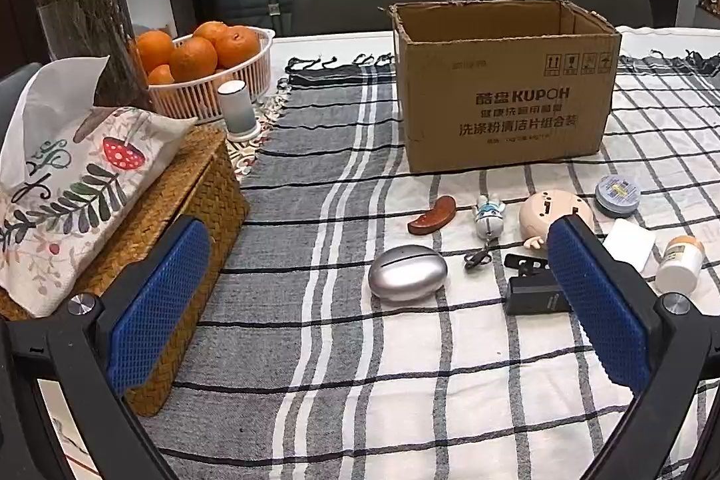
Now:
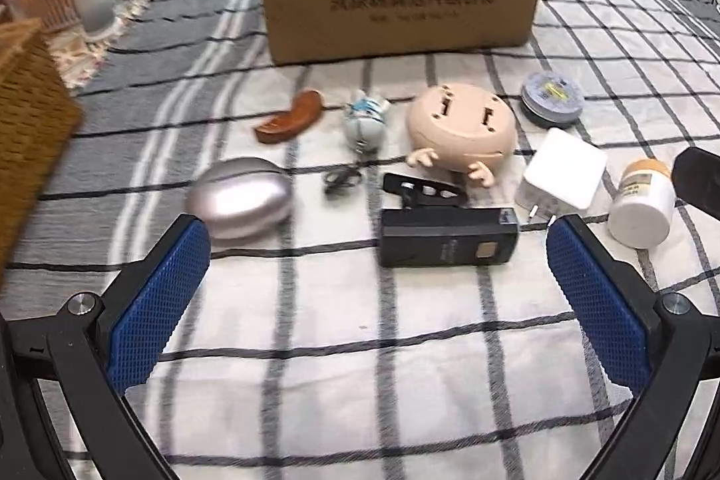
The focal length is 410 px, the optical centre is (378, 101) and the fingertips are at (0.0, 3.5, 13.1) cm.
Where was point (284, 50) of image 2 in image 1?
[421, 164]
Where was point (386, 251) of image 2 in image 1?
[512, 304]
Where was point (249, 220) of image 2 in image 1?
[416, 288]
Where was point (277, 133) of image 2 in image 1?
[426, 227]
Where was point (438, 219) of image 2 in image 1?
[545, 281]
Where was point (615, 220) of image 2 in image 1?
[660, 279]
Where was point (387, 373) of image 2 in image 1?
[515, 380]
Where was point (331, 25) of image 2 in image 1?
[459, 146]
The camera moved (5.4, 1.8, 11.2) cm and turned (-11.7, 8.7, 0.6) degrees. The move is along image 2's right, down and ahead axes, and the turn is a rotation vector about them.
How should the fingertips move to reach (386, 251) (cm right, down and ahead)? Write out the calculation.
Match in image 1: (512, 304)
Lens distortion: too large to triangulate
Depth by eye ≈ 19.5 cm
Right of the camera ≈ 0.4 cm
Down from the camera ≈ 7.5 cm
Offset = (right, down, depth) - fingertips = (0.4, 7.5, 19.5) - (0.0, 3.5, 13.1) = (0.4, 4.0, 6.4) cm
Between the fingers? no
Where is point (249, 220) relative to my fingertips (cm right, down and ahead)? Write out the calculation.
Match in image 1: (416, 288)
Lens distortion: too large to triangulate
Depth by eye ≈ 19.9 cm
Right of the camera ≈ -6.7 cm
Down from the camera ≈ 6.1 cm
Offset = (right, down, depth) - fingertips = (-6.7, 6.1, 19.9) - (0.0, 3.5, 13.1) = (-6.7, 2.6, 6.8) cm
Between the fingers? no
